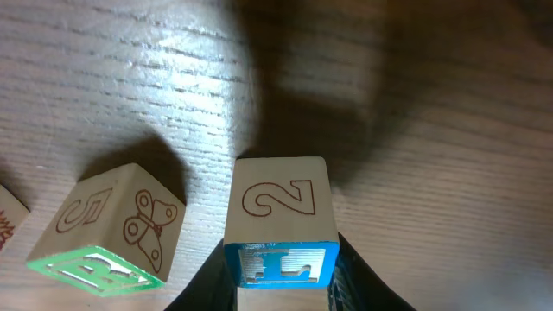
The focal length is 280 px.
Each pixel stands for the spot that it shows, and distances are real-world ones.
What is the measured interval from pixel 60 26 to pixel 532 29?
106 mm

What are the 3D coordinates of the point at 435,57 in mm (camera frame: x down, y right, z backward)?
(-23, 39, -67)

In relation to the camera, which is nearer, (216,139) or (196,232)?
(216,139)

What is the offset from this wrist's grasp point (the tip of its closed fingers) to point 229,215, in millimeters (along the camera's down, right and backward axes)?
(-18, -12, 17)

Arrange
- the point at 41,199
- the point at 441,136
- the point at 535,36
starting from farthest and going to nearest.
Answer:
1. the point at 41,199
2. the point at 441,136
3. the point at 535,36

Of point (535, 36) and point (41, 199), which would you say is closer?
point (535, 36)

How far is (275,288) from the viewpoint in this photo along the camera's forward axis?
0.297ft

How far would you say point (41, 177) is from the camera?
0.099m

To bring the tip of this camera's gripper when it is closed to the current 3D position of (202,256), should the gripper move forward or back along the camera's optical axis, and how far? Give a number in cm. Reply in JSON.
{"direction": "forward", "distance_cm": 4.6}

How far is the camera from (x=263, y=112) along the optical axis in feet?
0.259

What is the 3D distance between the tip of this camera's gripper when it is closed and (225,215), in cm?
3.0

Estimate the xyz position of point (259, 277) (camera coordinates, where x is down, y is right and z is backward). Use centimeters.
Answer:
(3.7, -0.4, -8.5)

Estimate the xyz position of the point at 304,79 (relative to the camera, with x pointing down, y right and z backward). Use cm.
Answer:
(-1.9, 0.8, -7.2)

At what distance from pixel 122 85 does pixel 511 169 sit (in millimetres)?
125

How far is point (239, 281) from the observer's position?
0.086 m

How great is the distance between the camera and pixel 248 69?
7.0cm

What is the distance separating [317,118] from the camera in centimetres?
8.0

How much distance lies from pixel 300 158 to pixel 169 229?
52mm

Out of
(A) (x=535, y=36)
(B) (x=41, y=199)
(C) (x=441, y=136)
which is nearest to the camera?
(A) (x=535, y=36)

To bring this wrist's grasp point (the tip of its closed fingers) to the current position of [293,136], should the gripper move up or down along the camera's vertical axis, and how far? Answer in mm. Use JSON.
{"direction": "up", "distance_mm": 40}

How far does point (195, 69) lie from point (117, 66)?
0.019 metres

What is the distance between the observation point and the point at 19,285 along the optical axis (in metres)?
0.171

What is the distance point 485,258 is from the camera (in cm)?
14.2

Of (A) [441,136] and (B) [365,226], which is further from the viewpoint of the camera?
(B) [365,226]

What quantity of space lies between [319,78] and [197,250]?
0.106 meters

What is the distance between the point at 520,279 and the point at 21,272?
285 mm

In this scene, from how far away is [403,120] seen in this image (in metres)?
0.081
